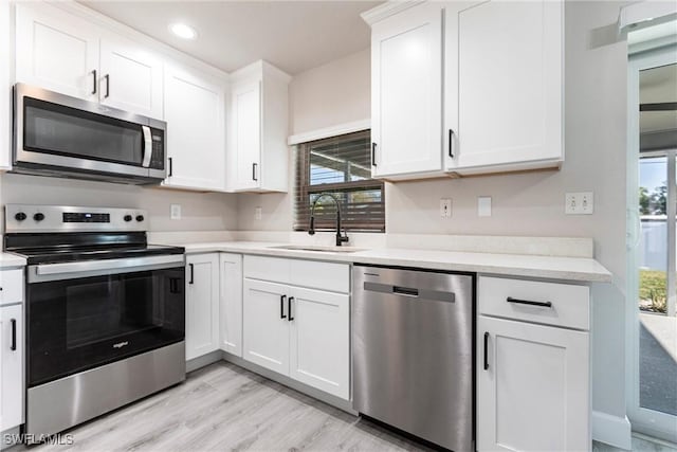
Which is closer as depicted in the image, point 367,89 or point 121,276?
point 121,276

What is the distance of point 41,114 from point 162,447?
1.85 m

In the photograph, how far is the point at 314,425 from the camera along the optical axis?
168 centimetres

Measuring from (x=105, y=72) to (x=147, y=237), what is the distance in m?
1.17

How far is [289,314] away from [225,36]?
198 centimetres

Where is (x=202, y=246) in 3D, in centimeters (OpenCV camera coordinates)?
(-104, 15, 240)

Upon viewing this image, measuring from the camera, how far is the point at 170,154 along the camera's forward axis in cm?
236

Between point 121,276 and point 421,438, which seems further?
point 121,276

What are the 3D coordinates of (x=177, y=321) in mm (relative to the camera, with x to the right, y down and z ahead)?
(-1074, 634, 2088)

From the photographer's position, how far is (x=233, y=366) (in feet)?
7.77

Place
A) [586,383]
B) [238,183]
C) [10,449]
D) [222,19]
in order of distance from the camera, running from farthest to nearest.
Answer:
[238,183] → [222,19] → [10,449] → [586,383]

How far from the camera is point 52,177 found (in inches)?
78.6

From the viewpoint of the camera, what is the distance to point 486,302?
131 cm

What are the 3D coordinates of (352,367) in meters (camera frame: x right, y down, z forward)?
(0.08, 0.76, 1.69)

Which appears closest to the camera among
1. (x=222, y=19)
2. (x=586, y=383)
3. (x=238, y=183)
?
(x=586, y=383)

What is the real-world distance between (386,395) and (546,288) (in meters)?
0.90

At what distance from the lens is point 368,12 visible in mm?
1862

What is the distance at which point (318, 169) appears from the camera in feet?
8.90

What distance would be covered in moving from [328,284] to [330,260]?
0.45 feet

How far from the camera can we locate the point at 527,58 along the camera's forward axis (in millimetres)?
1465

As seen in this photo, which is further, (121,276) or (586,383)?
(121,276)

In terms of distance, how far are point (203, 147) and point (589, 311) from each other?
2.67 meters

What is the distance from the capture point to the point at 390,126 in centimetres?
186
